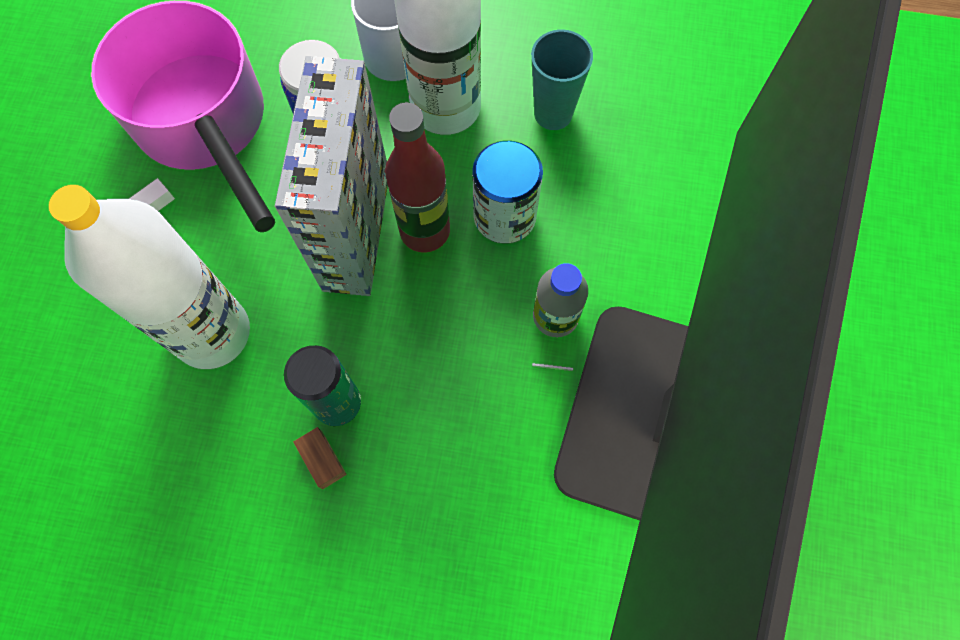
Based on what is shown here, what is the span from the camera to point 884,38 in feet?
1.36

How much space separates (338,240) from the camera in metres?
0.73

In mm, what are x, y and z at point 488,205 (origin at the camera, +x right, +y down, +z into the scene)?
(9, -121, 815)

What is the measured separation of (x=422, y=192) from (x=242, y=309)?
0.25 m

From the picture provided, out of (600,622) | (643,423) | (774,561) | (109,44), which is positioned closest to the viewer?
(774,561)

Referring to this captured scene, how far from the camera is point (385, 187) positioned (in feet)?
2.98

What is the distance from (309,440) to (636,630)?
389mm

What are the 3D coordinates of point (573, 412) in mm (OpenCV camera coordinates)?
(100, 99, 823)

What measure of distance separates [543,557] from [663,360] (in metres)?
0.25

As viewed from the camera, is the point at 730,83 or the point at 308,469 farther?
the point at 730,83

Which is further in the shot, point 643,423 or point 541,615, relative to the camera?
point 643,423

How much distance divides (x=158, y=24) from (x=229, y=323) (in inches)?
15.51

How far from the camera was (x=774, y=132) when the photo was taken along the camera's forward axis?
2.023 feet

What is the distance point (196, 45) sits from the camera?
3.151 feet

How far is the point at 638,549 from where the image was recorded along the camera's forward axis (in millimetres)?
652

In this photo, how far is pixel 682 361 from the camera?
718 millimetres

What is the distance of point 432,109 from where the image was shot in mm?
897
